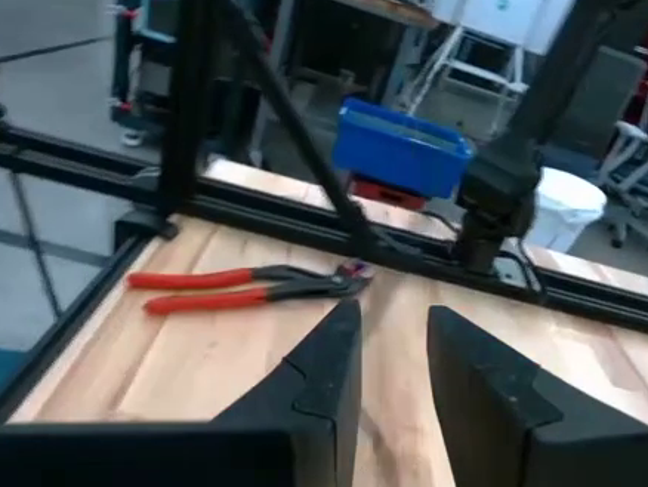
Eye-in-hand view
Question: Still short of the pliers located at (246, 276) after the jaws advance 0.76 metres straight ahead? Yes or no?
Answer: no

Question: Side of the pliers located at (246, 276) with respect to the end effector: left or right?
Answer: left

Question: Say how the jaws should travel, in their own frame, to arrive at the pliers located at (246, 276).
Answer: left by 0.112 metres, down by 0.137 metres, forward by 0.321 metres

